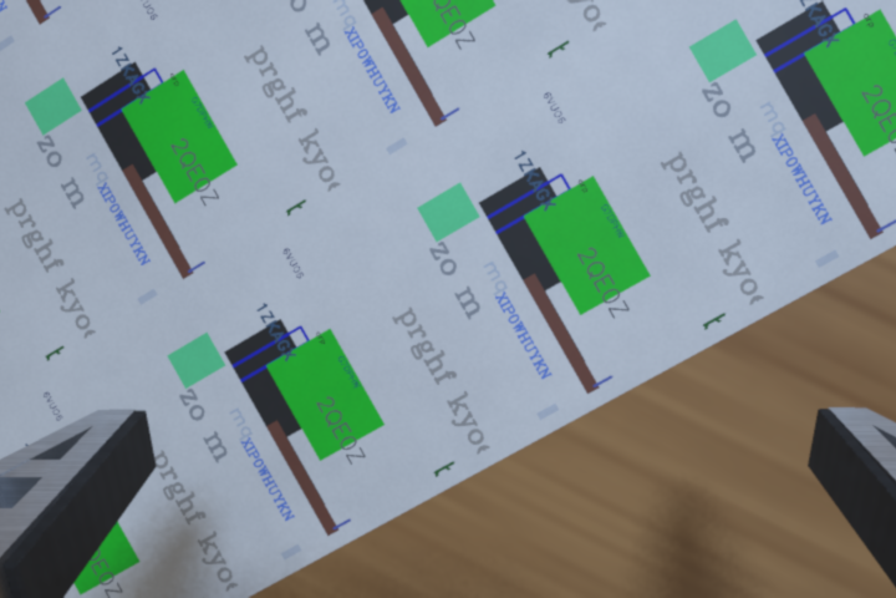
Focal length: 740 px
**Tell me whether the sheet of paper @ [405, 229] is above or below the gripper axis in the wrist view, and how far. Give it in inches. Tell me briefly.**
Should be 0.4 inches up.

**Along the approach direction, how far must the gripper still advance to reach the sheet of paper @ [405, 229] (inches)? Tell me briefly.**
2.6 inches or so.

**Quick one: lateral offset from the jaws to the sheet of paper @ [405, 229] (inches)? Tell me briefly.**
Around 0.6 inches left.

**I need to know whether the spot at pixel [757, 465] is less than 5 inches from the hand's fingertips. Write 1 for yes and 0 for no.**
1

